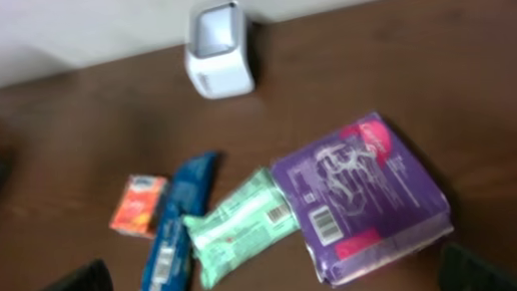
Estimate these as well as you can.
Operator: Would the packet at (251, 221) require a move to the left to line up with the stationary gripper? Reply YES or NO.
Robot: NO
Operator: Does steering the gripper right carry it toward the purple pack? Reply YES or NO.
Robot: YES
Operator: Looking at this image, if the gripper moves 4.9in forward, will the fingertips stop short of the purple pack? Reply YES or NO.
Robot: YES
